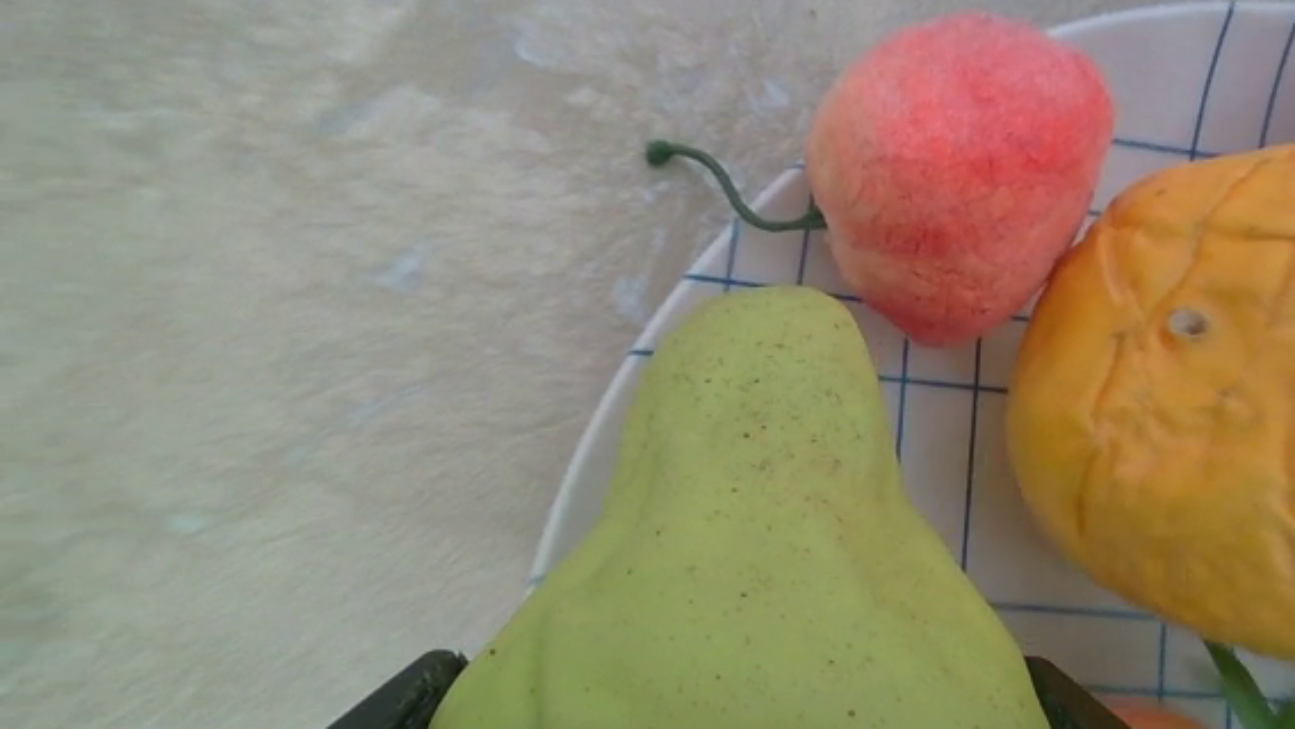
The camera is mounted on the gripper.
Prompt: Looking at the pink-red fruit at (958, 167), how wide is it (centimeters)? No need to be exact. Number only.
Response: 4

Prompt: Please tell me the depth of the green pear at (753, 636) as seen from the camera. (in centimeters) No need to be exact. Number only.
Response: 8

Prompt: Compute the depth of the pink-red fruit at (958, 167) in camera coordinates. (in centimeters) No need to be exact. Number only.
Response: 11

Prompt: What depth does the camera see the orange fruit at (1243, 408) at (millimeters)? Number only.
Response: 96

